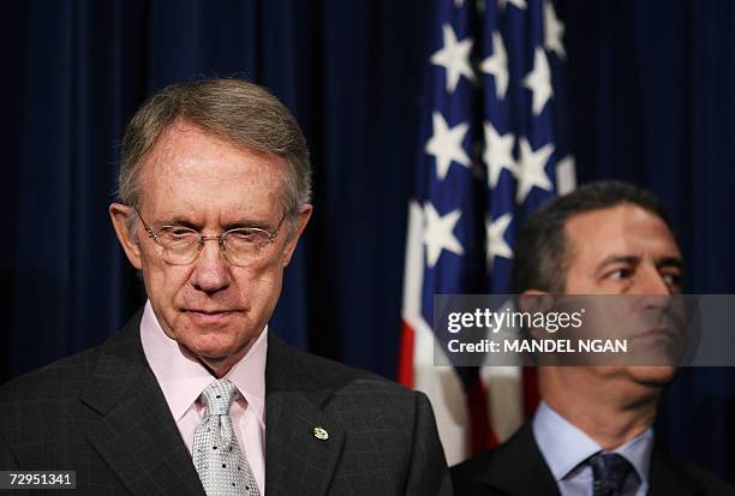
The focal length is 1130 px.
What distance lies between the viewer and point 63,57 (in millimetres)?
2703

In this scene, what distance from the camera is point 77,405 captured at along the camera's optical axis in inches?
72.1

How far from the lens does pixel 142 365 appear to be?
1901mm

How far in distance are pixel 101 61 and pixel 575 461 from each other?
150 centimetres

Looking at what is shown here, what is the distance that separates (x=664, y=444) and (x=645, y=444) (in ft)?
2.73

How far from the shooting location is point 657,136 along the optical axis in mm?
3512

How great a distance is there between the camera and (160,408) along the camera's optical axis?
184cm

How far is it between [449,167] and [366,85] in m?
0.40

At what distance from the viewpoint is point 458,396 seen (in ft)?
9.88

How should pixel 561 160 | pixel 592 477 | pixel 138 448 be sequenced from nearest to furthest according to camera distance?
pixel 138 448, pixel 592 477, pixel 561 160

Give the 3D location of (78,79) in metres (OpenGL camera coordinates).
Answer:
(-0.70, 0.41, -2.73)

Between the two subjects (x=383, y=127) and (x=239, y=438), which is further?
(x=383, y=127)

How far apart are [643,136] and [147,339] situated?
6.82 ft

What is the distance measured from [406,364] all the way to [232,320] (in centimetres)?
124

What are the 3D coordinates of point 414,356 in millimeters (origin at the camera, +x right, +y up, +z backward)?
(126, -287, -3006)

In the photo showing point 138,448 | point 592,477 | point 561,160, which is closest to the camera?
point 138,448

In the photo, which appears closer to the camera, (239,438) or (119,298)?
(239,438)

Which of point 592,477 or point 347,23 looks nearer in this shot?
point 592,477

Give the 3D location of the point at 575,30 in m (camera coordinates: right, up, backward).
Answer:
(0.66, 0.68, -3.56)

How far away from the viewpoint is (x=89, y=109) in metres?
2.75

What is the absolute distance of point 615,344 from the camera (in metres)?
2.62

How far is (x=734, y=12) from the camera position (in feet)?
11.1

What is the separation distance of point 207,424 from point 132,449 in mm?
127
